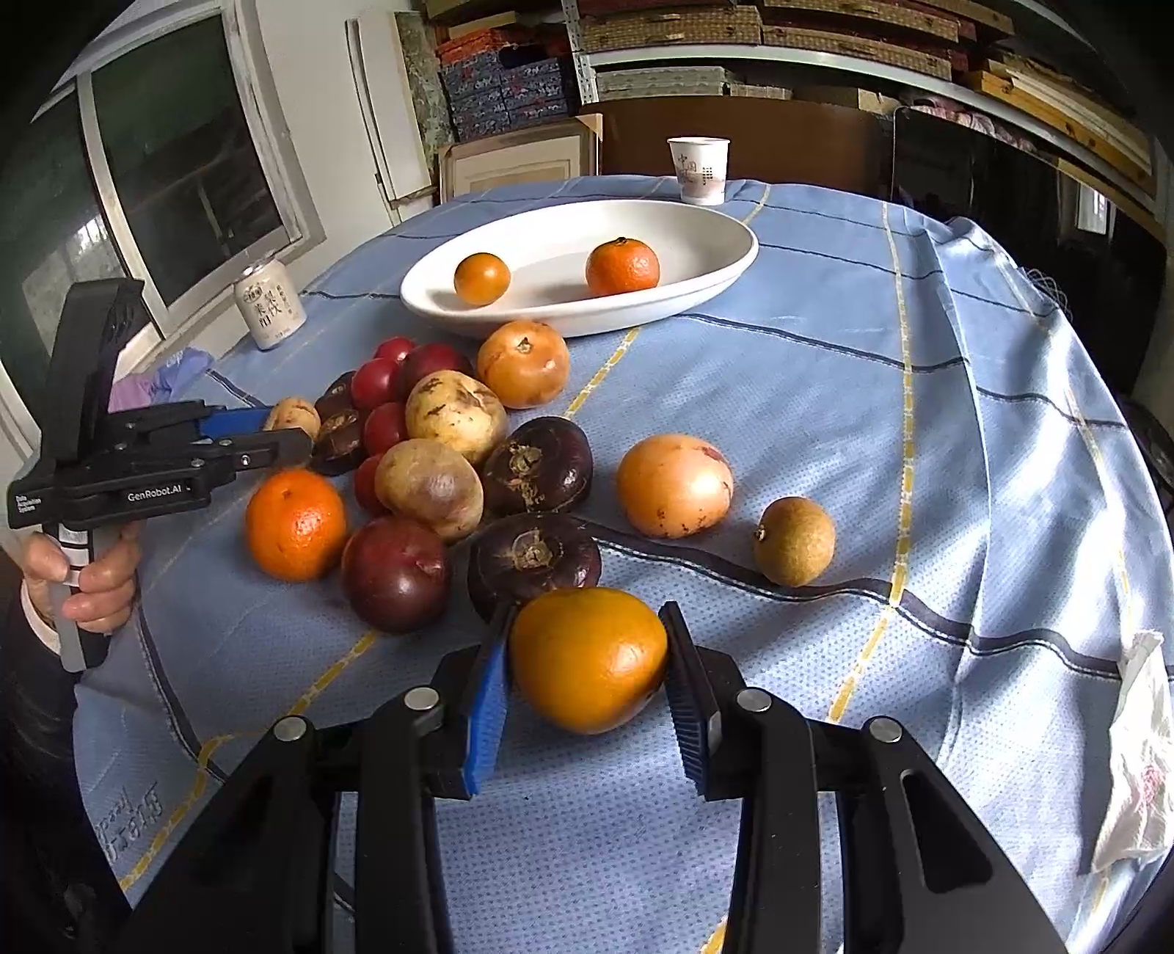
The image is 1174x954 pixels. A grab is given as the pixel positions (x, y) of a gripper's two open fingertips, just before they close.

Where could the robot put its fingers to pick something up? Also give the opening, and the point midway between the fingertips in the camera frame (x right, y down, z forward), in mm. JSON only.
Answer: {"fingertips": [[712, 558], [856, 538]], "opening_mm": 53, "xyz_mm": [66, 16, 141]}

